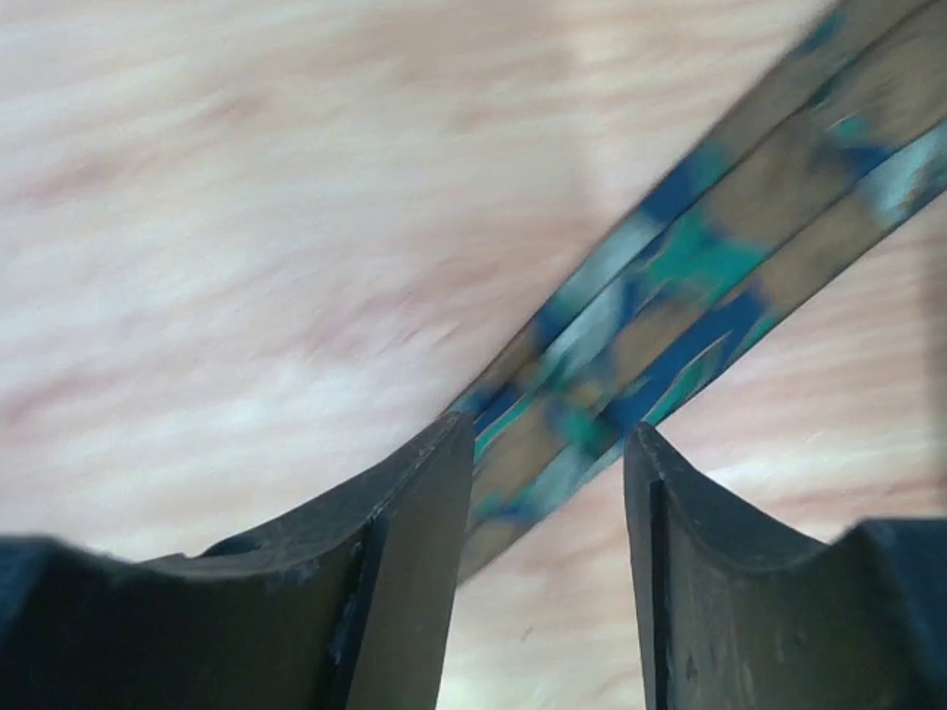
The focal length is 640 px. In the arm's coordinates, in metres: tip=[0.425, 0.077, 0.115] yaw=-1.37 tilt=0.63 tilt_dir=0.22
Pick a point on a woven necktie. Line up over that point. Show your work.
Woven necktie: pixel (915, 80)
Spot straight below the gripper: (561, 337)
Error right in the picture ≈ 0.122 m
Error up in the picture ≈ 0.091 m
Picture right, in the arm's axes = (cos(yaw), sin(yaw)) = (cos(-1.37), sin(-1.37)) = (0.199, -0.980)
Picture up, in the arm's axes = (-sin(yaw), cos(yaw)) = (0.980, 0.199)
Move = error right · picture right + error up · picture up = 0.122 · (0.199, -0.980) + 0.091 · (0.980, 0.199) = (0.113, -0.101) m
New position = tip + move = (0.425, 0.077) + (0.113, -0.101) = (0.538, -0.024) m
Distance to move = √(0.113² + (-0.101)²) = 0.152 m
Already lined up (within 0.02 m)? 0.152 ≥ 0.02, so no
